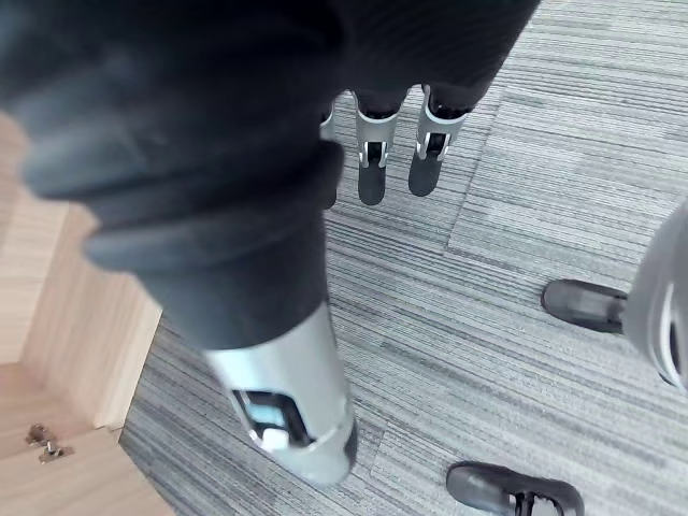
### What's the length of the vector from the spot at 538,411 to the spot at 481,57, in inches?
roughly 22.9 in

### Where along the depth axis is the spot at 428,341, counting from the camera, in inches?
roughly 22.7 in

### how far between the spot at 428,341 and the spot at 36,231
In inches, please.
roughly 38.2 in

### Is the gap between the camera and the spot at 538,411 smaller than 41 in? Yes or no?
yes

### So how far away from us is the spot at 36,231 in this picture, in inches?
roughly 32.1 in

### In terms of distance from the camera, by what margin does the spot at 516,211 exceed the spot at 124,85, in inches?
roughly 20.2 in

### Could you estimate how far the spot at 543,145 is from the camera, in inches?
roughly 21.4 in

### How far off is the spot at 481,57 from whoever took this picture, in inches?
roughly 3.0 in

